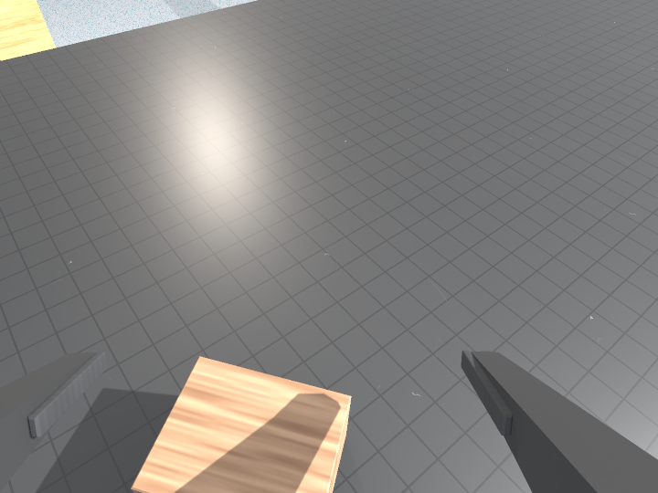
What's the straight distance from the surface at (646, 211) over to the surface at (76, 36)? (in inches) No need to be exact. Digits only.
100

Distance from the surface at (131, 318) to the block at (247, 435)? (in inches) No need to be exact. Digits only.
3

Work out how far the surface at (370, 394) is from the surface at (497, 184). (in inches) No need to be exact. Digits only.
6

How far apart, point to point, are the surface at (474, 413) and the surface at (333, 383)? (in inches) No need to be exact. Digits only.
2

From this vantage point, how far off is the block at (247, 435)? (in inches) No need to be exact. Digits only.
5

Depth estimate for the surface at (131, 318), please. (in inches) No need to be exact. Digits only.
7

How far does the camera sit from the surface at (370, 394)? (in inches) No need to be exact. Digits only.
6

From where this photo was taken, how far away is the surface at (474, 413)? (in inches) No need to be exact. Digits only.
6

